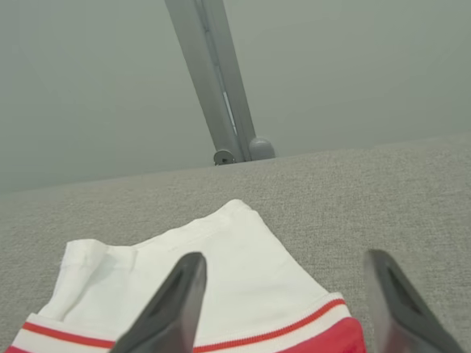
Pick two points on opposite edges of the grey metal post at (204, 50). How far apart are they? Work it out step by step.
Real size ≈ 7.4 cm
Edge pixels: (184, 57), (233, 42)
Apparent size = √((233 − 184)² + (57 − 42)²) = 51 px
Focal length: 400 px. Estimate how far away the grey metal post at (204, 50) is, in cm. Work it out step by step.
Distance = focal length × real size / apparent size = 400 × 7.4 / 51 = 58.0 cm
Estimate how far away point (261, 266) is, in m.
0.215
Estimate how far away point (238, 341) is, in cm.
17.9
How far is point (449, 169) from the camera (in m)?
0.273
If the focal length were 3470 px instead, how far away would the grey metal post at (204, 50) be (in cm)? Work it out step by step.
Distance = focal length × real size / apparent size = 3470 × 7.4 / 51 = 503.5 cm
